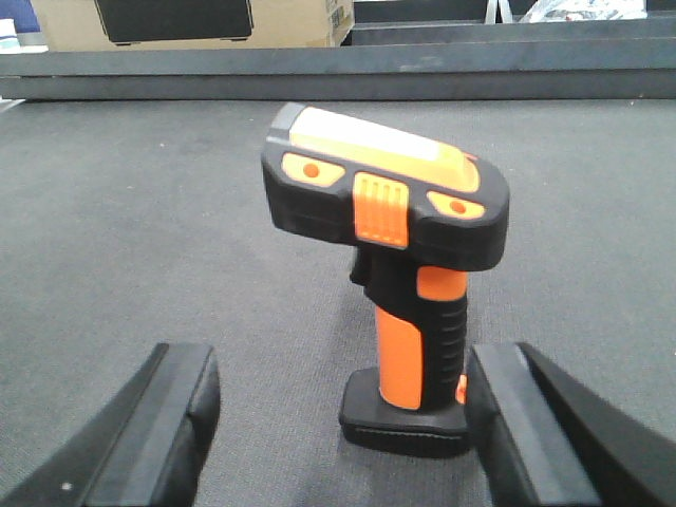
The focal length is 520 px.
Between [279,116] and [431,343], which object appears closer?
[279,116]

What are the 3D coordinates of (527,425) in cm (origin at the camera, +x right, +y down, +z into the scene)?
(3.1, 3.1, 8.6)

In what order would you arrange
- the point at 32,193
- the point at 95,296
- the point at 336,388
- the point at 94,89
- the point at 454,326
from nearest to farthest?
the point at 454,326 < the point at 336,388 < the point at 95,296 < the point at 32,193 < the point at 94,89

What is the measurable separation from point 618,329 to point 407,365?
17.6 centimetres

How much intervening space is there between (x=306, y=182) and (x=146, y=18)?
73.1 cm

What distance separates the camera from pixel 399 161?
0.217 meters

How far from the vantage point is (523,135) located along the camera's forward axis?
24.36 inches

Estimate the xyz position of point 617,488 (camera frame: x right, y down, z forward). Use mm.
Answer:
(37, 33, 69)

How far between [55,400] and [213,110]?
53.7 cm

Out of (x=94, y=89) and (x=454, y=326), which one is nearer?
(x=454, y=326)

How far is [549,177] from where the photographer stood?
0.529 metres

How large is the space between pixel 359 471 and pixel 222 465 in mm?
75

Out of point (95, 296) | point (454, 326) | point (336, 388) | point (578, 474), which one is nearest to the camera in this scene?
point (578, 474)

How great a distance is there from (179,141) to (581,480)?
2.247ft

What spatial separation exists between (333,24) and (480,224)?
745 mm

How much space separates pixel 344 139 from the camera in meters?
0.221

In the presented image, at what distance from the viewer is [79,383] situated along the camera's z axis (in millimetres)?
344

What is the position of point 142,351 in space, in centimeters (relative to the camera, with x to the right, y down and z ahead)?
(-13.8, 7.9, 36.5)

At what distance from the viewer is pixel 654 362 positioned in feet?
1.060

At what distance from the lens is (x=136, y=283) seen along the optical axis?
43.1 centimetres

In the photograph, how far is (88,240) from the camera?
0.496m

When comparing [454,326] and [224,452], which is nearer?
[454,326]

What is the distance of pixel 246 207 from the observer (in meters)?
0.524
